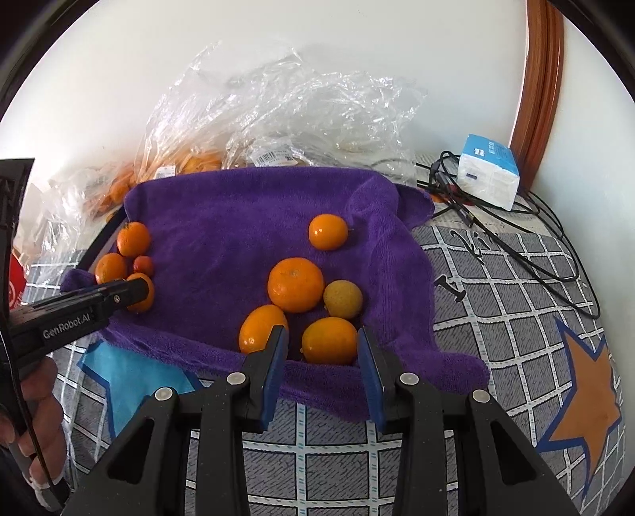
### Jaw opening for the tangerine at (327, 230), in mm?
32

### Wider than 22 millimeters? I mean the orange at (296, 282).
yes

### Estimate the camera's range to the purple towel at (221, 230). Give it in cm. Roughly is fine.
23

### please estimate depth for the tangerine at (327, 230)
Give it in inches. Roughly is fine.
8

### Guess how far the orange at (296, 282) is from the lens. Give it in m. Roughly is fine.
0.16

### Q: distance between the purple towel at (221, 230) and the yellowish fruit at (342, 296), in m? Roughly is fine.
0.15

